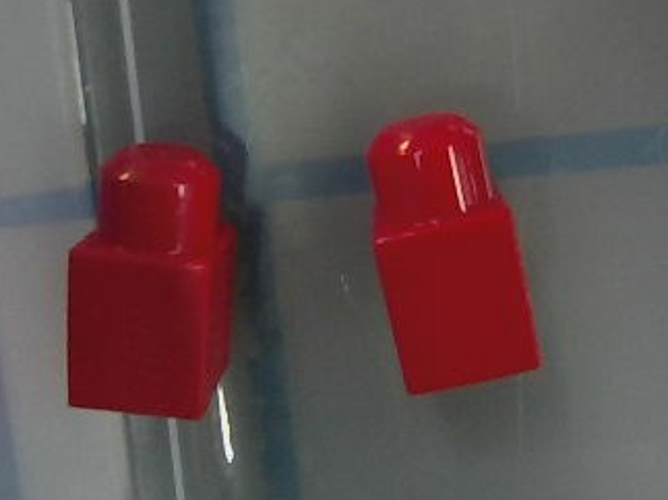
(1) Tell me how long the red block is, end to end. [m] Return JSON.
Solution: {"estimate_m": 0.060}
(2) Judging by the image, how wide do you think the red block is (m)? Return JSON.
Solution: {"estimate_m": 0.030}
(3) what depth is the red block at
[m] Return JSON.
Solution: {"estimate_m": 0.204}
